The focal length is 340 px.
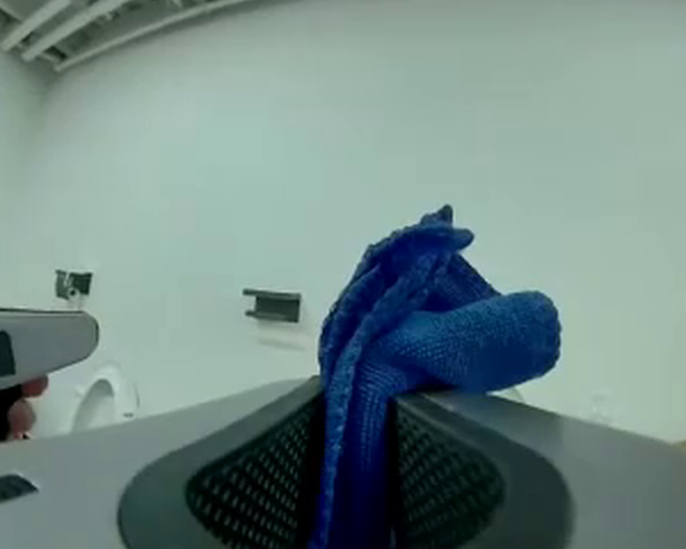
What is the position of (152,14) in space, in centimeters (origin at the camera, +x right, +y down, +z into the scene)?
(-132.5, -168.7, 172.2)

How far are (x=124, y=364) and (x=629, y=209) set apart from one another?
83.42 inches

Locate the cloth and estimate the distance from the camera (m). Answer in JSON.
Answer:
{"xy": [399, 323], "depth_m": 0.101}

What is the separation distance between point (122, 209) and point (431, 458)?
1.947 meters

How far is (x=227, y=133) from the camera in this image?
143.3cm

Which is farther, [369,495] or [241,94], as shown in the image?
[241,94]

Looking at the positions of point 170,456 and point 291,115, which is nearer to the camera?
point 170,456

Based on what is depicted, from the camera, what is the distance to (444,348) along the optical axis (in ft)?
0.322

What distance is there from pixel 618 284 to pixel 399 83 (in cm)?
107.1

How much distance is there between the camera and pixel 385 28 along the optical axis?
1.254 m

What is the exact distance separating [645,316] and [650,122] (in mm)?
690

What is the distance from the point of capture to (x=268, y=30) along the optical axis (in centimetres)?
145.6

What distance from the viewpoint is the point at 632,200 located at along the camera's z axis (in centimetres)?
91.1

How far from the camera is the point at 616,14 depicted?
3.076 ft

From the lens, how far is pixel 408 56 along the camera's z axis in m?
1.205

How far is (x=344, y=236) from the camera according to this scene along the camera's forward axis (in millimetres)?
1204

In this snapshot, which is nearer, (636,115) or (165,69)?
(636,115)

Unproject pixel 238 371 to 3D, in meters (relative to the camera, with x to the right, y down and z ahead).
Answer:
(-0.387, 0.372, 1.278)
